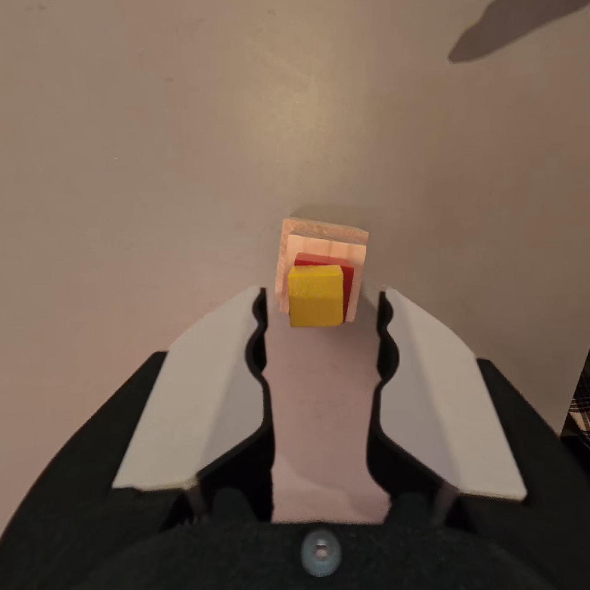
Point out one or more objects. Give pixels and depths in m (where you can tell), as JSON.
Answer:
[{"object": "wooden cubes", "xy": [325, 238], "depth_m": 0.172}, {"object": "red cube", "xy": [347, 278]}, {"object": "yellow cube", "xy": [315, 296], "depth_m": 0.123}]

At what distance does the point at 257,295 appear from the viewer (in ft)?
0.393

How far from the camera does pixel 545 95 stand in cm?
22.0

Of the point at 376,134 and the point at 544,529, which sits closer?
the point at 544,529

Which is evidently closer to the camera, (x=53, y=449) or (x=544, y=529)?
(x=544, y=529)

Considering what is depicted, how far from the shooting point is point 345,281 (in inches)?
5.66

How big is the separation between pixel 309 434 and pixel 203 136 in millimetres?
242

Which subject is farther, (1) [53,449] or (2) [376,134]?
(1) [53,449]

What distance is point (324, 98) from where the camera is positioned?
0.230 metres

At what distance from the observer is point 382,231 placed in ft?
0.810

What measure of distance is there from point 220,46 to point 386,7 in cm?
10.4

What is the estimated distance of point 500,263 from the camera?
0.810 feet

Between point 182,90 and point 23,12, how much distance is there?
0.316 ft

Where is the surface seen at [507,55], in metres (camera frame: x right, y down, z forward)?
(0.137, -0.151, 0.216)

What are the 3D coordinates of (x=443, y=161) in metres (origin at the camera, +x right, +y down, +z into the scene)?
(0.104, -0.091, 0.234)

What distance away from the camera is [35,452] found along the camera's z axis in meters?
0.309

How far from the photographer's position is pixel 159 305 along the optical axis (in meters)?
0.270

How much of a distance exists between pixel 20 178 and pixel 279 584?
0.299 meters
